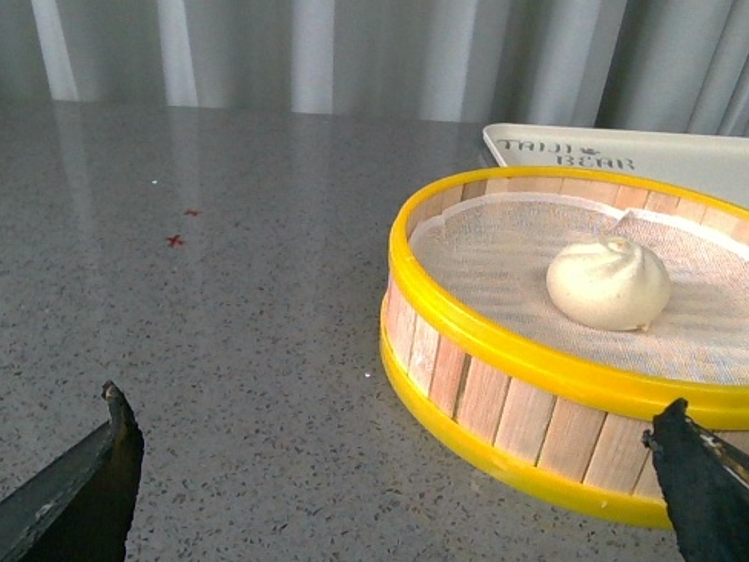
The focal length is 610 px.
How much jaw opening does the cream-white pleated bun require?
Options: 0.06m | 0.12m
0.06m
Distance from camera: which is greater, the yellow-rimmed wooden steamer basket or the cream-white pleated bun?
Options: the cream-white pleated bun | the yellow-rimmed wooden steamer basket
the cream-white pleated bun
